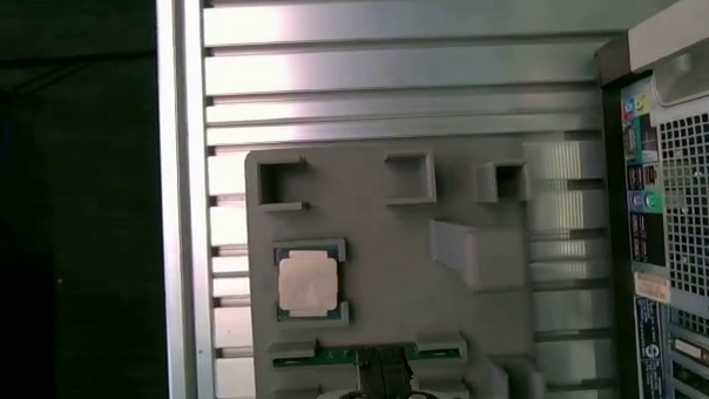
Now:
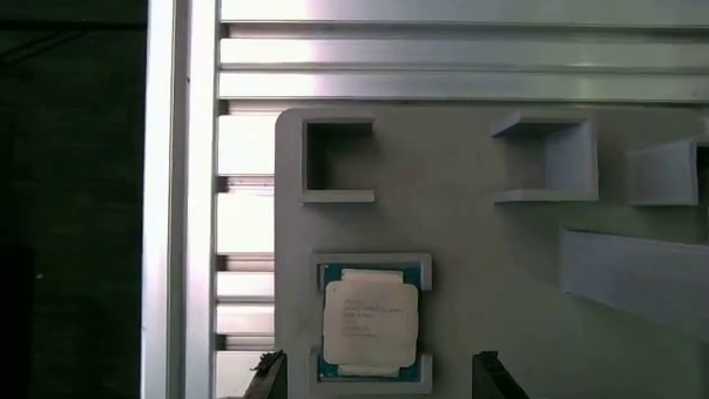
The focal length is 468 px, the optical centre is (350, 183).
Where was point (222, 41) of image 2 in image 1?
[207, 108]
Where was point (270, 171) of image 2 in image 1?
[243, 191]
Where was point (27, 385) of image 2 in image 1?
[55, 377]
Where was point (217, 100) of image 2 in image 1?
[206, 146]
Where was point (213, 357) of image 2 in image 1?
[212, 312]
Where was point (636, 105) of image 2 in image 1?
[480, 136]
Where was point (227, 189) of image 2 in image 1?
[216, 204]
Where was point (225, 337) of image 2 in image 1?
[219, 299]
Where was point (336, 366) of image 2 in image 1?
[288, 311]
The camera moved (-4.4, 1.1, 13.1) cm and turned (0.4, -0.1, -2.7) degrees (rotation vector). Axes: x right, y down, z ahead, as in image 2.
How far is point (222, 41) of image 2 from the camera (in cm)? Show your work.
Match in image 1: (207, 108)
Lens distortion: small
With the camera's turn undone = (207, 108) rotated by (-0.4, 0.1, 2.7) degrees = (212, 105)
Disparity in y = 105 - 41 = 64 px
Pixels from centre = 105 - 183 = -78 px
Depth = (focal length * move down - pixels from centre * move ahead) / disparity = (468 * 1.1 - (-78) * 13.1) / 64 = (514.8 - (-1021.8)) / 64 = 1536.6 / 64 = 24.0 cm
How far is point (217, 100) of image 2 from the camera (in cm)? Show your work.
Match in image 1: (206, 146)
Lens distortion: small
With the camera's turn undone = (206, 146) rotated by (-0.4, 0.1, 2.7) degrees = (209, 143)
Disparity in y = 143 - 100 = 43 px
Pixels from centre = 143 - 183 = -40 px
Depth = (focal length * move down - pixels from centre * move ahead) / disparity = (468 * 1.1 - (-40) * 13.1) / 43 = (514.8 - (-524)) / 43 = 1038.8 / 43 = 24.2 cm
